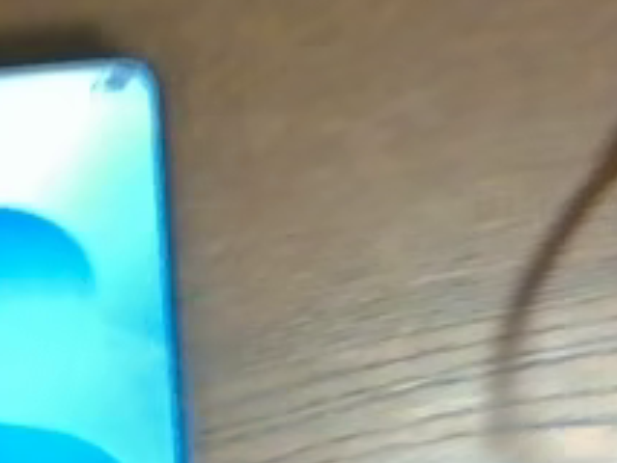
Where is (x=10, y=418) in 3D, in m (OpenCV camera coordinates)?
(-0.062, 0.039, 0.190)

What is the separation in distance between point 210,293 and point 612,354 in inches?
4.17

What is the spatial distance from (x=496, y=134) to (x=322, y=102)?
1.71 inches

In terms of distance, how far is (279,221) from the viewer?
214 millimetres

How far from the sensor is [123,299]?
0.636 ft

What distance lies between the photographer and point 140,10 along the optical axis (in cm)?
19.3

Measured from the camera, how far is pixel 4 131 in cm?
17.7

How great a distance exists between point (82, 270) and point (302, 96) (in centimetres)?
6.2

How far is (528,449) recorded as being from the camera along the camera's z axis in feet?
0.824

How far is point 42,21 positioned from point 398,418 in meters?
0.125

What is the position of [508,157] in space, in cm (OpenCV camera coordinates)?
(4.5, -1.7, 23.2)

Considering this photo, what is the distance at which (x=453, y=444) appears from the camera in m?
0.243

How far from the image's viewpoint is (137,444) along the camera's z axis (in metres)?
0.202

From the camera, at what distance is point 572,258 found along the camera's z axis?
0.244 m

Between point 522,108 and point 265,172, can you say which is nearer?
point 265,172

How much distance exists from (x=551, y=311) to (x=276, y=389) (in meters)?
0.071

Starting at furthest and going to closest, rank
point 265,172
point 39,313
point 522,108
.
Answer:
1. point 522,108
2. point 265,172
3. point 39,313

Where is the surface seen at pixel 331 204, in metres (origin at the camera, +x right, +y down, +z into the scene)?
(0.004, -0.006, 0.218)

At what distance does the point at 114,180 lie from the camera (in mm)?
188

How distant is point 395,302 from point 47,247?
8.5cm

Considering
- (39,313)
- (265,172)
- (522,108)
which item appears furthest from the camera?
(522,108)

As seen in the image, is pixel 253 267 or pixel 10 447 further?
pixel 253 267

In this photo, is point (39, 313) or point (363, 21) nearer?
point (39, 313)
